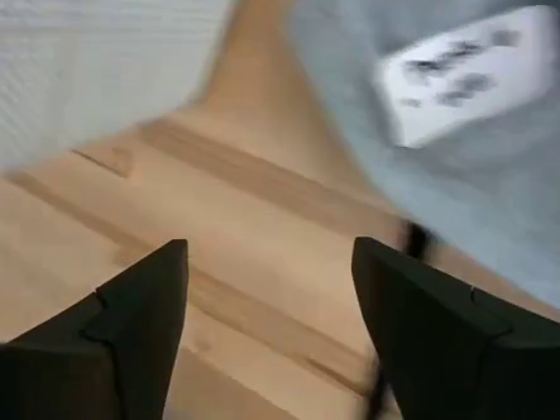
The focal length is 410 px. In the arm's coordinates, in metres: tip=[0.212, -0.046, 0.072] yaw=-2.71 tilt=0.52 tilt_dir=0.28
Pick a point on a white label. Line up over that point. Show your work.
White label: pixel (470, 76)
Going straight down, the gripper lands at: (359, 187)
Offset right in the image ≈ 0.036 m
Offset up in the image ≈ 0.047 m
Image right, in the arm's axes = (cos(yaw), sin(yaw)) = (cos(-2.71), sin(-2.71)) = (-0.908, -0.418)
Image up, in the arm's axes = (-sin(yaw), cos(yaw)) = (0.418, -0.908)
Move = offset right * image right + offset up * image up = 0.036 * (-0.908, -0.418) + 0.047 * (0.418, -0.908) = (-0.013, -0.058) m
Goal = tip + move = (0.212, -0.046) + (-0.013, -0.058) = (0.199, -0.104) m
Length of the move = sqrt((-0.013)^2 + (-0.058)^2) = 0.059 m
Lined up before the move (within 0.02 m)? 0.059 >= 0.02, so no
